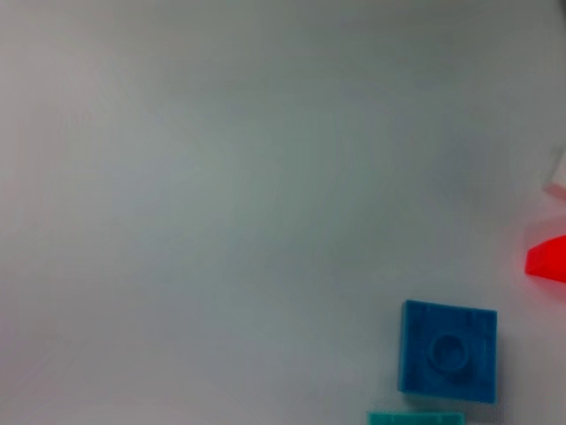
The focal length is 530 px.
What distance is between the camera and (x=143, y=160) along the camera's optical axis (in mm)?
224

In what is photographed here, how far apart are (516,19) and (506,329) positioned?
5.37 inches

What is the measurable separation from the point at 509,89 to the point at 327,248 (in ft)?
0.346

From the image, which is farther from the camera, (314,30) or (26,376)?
(314,30)

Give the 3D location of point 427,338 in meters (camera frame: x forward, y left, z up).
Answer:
(0.194, -0.050, -0.045)

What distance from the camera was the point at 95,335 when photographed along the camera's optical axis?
204 millimetres

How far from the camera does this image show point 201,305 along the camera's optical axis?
20.8 cm

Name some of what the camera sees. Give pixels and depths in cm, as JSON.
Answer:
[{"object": "blue block", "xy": [447, 350], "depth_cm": 19.4}]

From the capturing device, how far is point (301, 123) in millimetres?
228

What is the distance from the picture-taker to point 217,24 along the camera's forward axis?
0.789 ft

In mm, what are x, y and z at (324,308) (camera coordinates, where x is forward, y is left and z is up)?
(207, -14, -36)

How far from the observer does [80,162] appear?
0.223 m

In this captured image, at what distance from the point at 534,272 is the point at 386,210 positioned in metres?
0.061

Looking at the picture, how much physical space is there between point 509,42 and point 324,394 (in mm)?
170

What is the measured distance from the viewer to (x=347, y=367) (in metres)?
0.202

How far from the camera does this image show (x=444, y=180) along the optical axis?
0.728 feet
